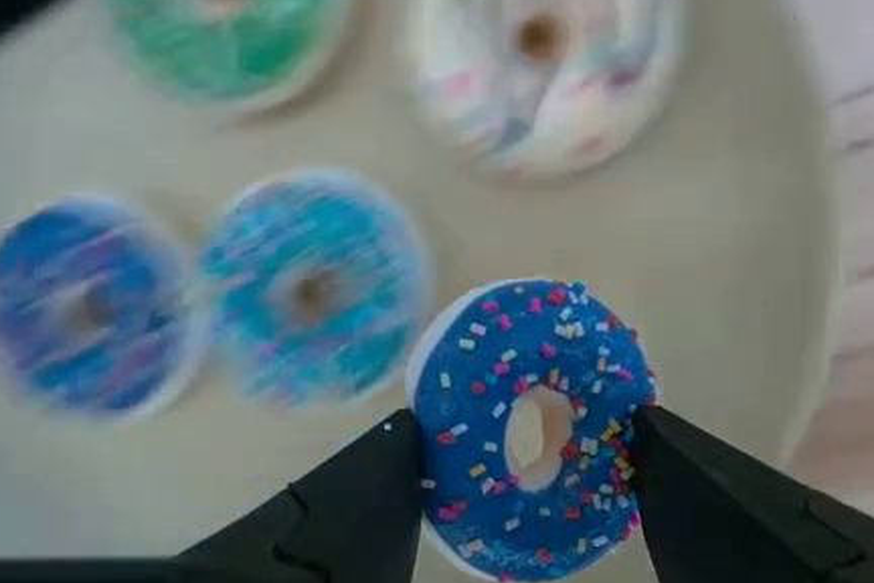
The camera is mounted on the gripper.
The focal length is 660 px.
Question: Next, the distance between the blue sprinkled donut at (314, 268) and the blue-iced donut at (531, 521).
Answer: They're about 0.065 metres apart.

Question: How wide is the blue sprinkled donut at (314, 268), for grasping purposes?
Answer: About 0.044 metres across.

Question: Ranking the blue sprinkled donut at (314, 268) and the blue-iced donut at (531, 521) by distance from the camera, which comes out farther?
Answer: The blue sprinkled donut, it's more distant.

